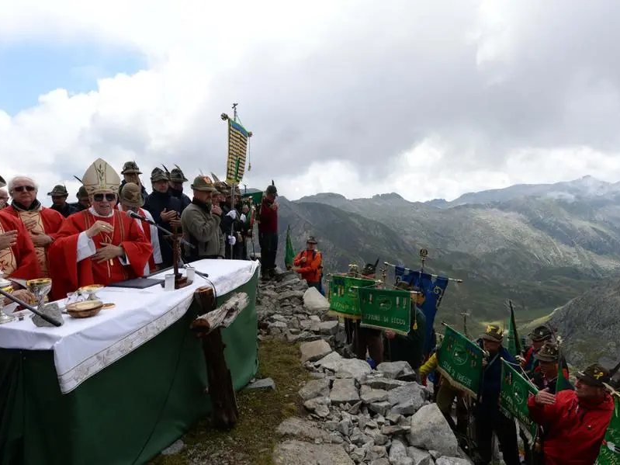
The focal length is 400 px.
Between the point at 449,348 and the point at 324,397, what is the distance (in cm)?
314

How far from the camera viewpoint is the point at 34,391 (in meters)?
3.40

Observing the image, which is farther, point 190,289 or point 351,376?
point 351,376

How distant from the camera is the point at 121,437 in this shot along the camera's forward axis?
3.86 meters

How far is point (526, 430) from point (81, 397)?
6198mm

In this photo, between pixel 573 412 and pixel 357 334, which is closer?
pixel 573 412

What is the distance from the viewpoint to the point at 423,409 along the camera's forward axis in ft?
19.3

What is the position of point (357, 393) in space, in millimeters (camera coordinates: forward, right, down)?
(6303, 751, 2561)

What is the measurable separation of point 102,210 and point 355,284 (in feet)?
20.8

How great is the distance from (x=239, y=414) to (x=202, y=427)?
1.74 ft

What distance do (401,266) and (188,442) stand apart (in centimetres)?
1022

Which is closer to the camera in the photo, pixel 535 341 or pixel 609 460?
pixel 609 460

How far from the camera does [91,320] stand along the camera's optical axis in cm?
363

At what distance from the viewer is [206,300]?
4653 millimetres

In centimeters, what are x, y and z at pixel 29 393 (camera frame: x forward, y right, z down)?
(340, -242, 139)

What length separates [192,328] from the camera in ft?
15.2

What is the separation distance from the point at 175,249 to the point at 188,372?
1.50 m

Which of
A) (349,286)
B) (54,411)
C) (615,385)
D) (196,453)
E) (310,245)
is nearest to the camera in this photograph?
(54,411)

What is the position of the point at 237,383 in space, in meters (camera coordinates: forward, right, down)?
(5.81, -1.06, 2.21)

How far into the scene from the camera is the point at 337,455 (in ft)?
15.9

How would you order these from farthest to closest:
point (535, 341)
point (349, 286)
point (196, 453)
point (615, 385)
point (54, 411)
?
point (349, 286)
point (535, 341)
point (615, 385)
point (196, 453)
point (54, 411)

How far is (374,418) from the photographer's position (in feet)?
19.3

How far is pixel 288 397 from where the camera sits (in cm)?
601
